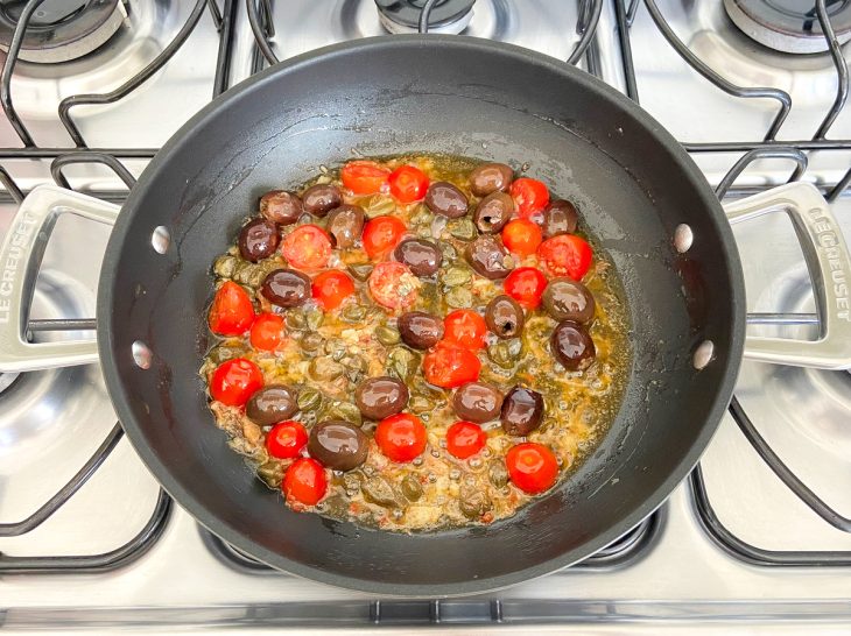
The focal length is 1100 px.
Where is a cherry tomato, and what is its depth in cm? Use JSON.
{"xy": [450, 366], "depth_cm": 54.1}
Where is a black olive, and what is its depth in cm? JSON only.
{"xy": [338, 444], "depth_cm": 51.8}
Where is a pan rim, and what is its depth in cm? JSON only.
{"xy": [414, 588], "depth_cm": 44.8}
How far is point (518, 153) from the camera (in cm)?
59.7
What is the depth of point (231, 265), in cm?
57.0
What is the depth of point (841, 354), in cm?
47.4
